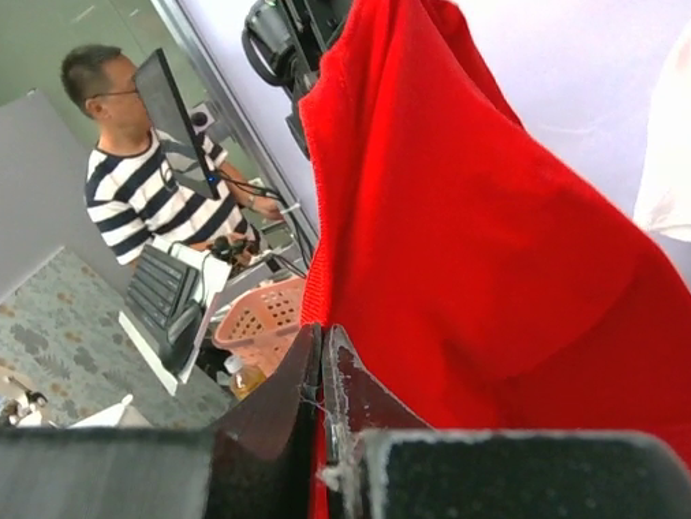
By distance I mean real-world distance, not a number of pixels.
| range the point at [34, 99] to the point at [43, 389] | 149.6 cm |
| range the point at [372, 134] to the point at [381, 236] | 4.3 cm |
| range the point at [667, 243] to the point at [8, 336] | 220.9 cm |
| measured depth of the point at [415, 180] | 20.6 cm |
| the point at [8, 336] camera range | 204.1 cm |
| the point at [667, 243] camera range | 81.8 cm |
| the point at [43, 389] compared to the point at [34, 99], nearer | the point at [43, 389] |
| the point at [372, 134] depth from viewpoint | 20.5 cm |
